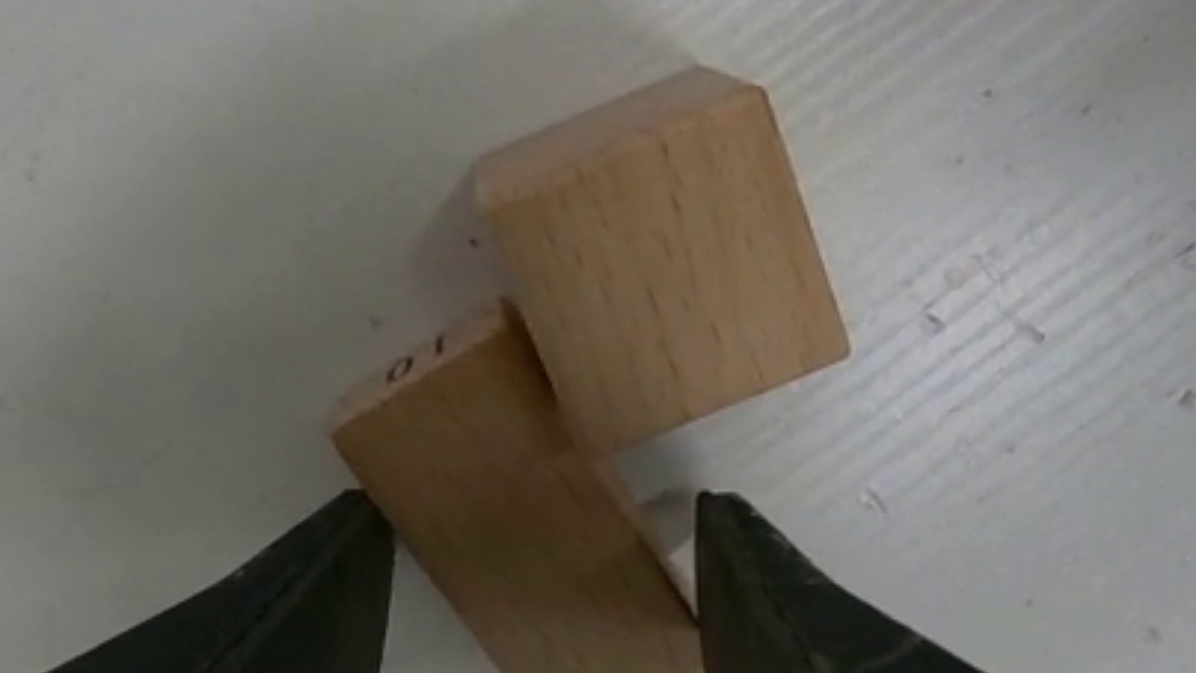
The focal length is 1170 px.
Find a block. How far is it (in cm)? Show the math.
Position in the image: (517, 520)
Endpoints: (480, 638), (643, 536)
Size in the image = sqrt((643 - 480)^2 + (638 - 536)^2) = 192 px
Real size ≈ 2.4 cm
Depth = focal length * real size / size in the image = 1170 * 2.4 / 192 = 14.6 cm
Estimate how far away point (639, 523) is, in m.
0.14
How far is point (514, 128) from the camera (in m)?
0.14
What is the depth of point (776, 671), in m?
0.09
